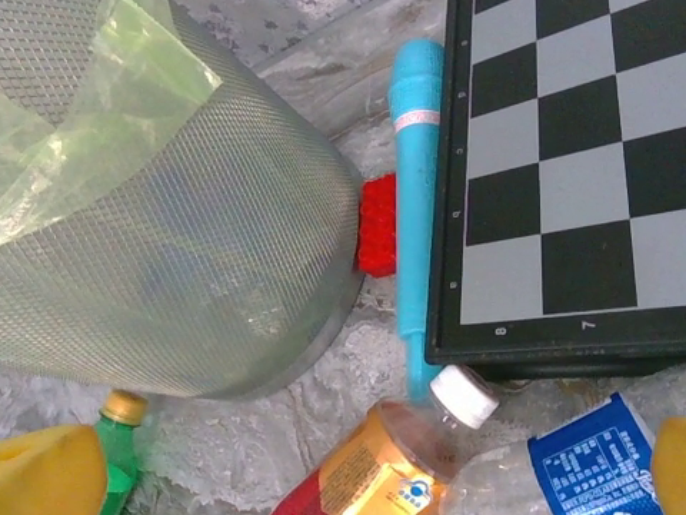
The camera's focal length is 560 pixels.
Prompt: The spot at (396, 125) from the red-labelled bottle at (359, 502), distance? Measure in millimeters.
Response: About 223 mm.

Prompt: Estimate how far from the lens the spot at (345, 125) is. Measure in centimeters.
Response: About 45.0 cm.

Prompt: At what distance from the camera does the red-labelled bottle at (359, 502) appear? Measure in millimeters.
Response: About 250 mm.

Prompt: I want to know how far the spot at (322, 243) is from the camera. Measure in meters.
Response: About 0.344 m.

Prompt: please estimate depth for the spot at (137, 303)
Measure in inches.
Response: About 10.8 in.

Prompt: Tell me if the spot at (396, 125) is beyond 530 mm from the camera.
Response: No.

